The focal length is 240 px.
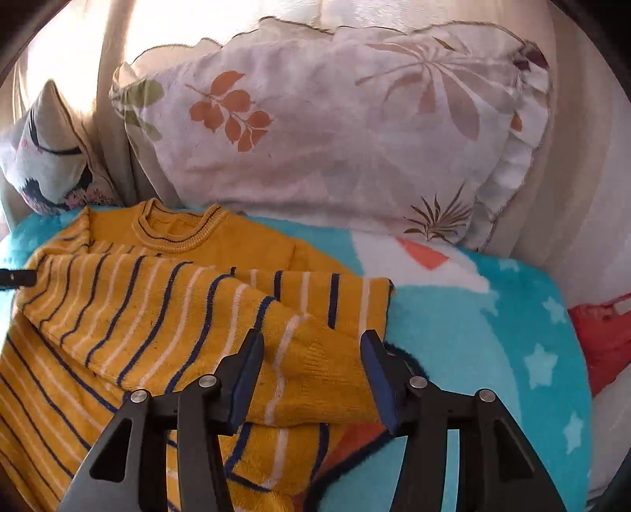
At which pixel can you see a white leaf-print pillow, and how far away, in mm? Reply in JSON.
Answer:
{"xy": [335, 130], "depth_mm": 174}

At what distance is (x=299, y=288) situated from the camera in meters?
0.170

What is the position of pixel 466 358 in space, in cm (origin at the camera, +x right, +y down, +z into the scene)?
(12.2, 7.0, 15.5)

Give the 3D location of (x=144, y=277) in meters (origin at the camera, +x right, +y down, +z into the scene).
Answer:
(-0.132, 0.005, 0.160)

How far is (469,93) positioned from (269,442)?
28.4 centimetres

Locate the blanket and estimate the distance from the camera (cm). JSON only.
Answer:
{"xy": [492, 315], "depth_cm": 18.6}

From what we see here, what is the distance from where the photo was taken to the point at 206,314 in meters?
0.147

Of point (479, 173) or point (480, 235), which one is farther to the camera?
point (480, 235)

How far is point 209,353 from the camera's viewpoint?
0.135 m

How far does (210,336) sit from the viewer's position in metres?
0.141

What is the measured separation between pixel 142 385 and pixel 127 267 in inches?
3.91

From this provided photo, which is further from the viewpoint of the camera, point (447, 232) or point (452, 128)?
point (447, 232)

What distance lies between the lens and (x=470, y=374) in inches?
5.73

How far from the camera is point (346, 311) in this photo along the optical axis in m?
0.159

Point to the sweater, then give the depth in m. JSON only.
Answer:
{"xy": [157, 284], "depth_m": 0.158}

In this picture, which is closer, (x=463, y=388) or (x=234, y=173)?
(x=463, y=388)

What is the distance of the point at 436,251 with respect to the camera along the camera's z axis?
0.775 ft

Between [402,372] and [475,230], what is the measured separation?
25.0 cm

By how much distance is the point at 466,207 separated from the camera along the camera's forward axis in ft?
0.715

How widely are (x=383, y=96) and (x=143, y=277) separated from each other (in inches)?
9.30
